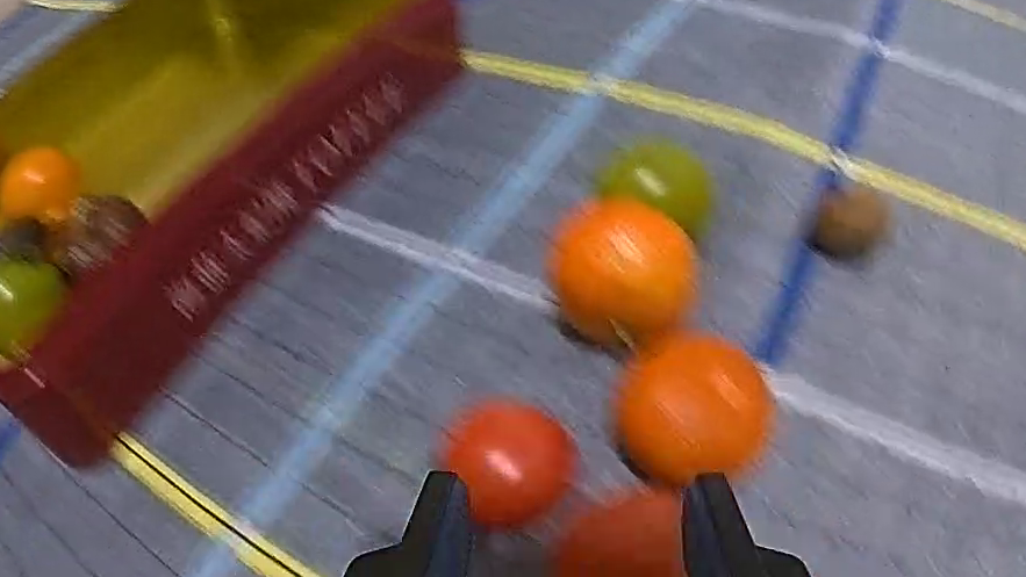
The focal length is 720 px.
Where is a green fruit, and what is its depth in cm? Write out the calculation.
Pixel: (652, 172)
Edge pixels: (613, 157), (713, 204)
Size in the image = √((713 - 613)² + (204 - 157)²) = 110 px
Physical size ≈ 3.3 cm
Distance from the camera = focal length · physical size / size in the image = 720 · 3.3 / 110 = 21.6 cm
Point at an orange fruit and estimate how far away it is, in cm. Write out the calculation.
Pixel: (621, 261)
Edge pixels: (547, 272), (696, 272)
Size in the image = 696 - 547 = 149 px
Physical size ≈ 3.9 cm
Distance from the camera = focal length · physical size / size in the image = 720 · 3.9 / 149 = 18.8 cm
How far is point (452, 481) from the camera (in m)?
0.109
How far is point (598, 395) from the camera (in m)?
0.195
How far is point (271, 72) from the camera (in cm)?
31.6
